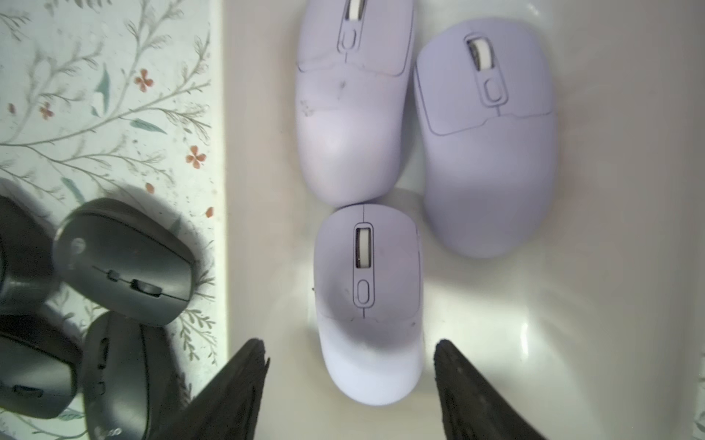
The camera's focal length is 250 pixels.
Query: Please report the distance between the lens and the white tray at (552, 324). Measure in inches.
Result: 5.6
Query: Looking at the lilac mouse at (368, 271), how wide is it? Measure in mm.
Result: 51
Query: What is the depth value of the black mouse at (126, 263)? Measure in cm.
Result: 15.3
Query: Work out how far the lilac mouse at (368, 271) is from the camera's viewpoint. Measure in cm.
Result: 11.6
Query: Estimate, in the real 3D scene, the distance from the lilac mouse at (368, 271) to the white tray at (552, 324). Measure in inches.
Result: 4.6
